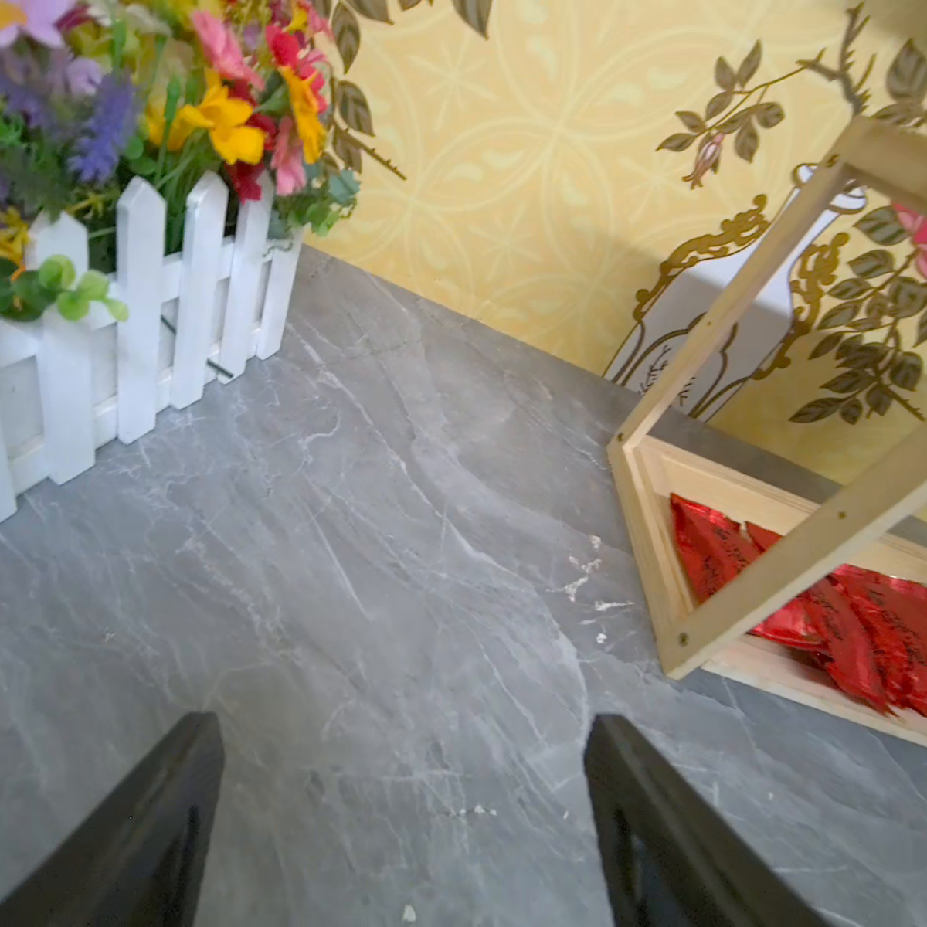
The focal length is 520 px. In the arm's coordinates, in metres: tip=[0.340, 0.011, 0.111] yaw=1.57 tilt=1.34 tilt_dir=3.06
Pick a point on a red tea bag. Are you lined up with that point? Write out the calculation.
Red tea bag: at (847, 654)
Spot straight below the gripper: (281, 887)
Gap right in the image ≈ 0.271 m
Gap up in the image ≈ 0.097 m
Image right, in the arm's axes = (cos(yaw), sin(yaw)) = (cos(1.57), sin(1.57)) = (0.001, 1.000)
Image up, in the arm's axes = (-sin(yaw), cos(yaw)) = (-1.000, 0.001)
Move = gap right × image right + gap up × image up = 0.271 × (0.001, 1.000) + 0.097 × (-1.000, 0.001) = (-0.097, 0.271) m
New position = tip + move = (0.340, 0.011) + (-0.097, 0.271) = (0.243, 0.282) m
Length of the move = √((-0.097)² + 0.271²) = 0.288 m
Lined up (within 0.02 m)? 0.288 ≥ 0.02, so no
